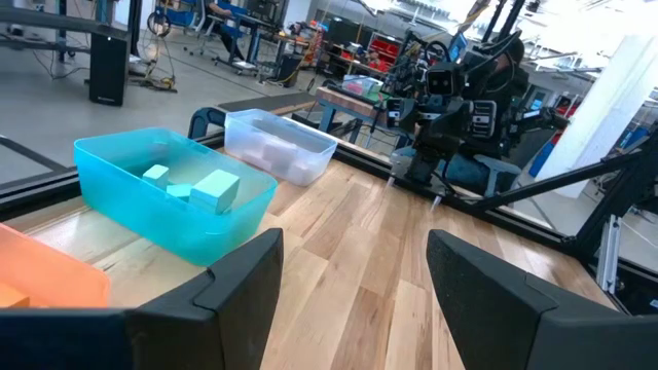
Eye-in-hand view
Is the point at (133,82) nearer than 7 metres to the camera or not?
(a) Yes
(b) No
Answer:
a
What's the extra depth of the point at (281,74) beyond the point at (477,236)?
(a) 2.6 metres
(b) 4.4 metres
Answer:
b
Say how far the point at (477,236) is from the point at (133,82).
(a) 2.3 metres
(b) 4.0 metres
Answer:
b
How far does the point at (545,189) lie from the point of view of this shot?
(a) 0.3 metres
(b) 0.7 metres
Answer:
b
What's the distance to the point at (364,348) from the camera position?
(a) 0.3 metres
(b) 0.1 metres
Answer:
a
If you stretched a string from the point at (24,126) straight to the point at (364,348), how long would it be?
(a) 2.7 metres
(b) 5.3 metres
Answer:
a
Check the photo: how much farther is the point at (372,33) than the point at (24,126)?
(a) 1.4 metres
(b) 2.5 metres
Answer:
b
